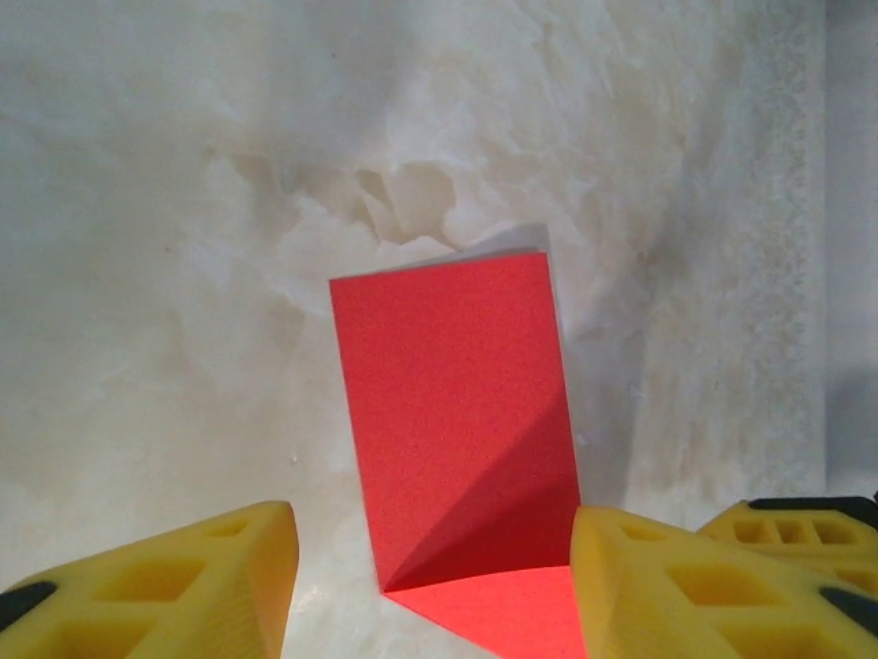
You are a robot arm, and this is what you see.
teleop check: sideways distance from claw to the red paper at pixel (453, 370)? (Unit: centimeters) 0.6 to the right
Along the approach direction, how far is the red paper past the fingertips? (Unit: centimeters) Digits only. 8.7
